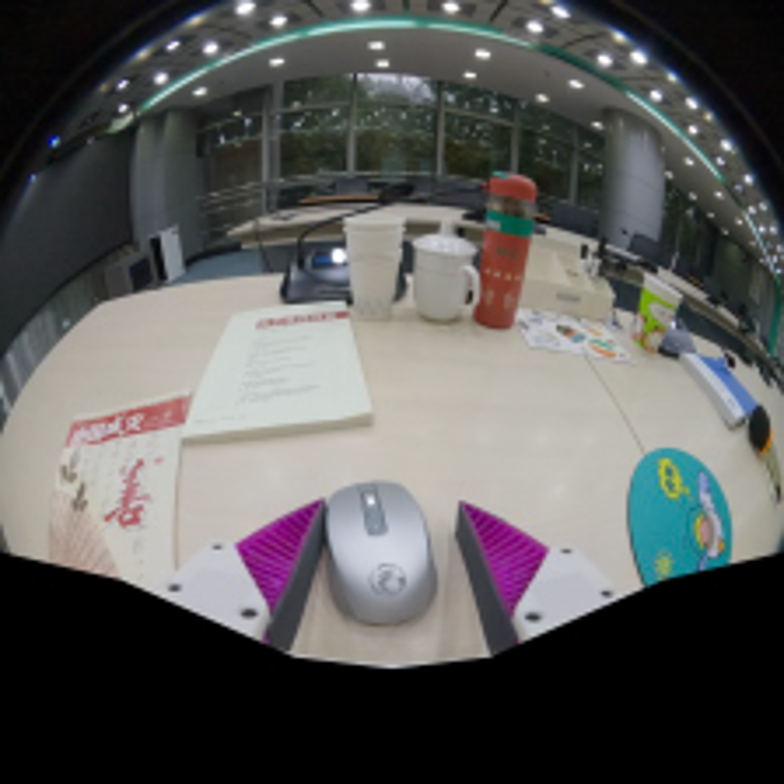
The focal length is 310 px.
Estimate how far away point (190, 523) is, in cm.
17.6
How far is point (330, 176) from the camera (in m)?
3.894
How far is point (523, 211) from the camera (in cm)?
31.7
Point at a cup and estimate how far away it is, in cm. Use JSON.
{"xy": [372, 243], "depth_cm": 34.5}
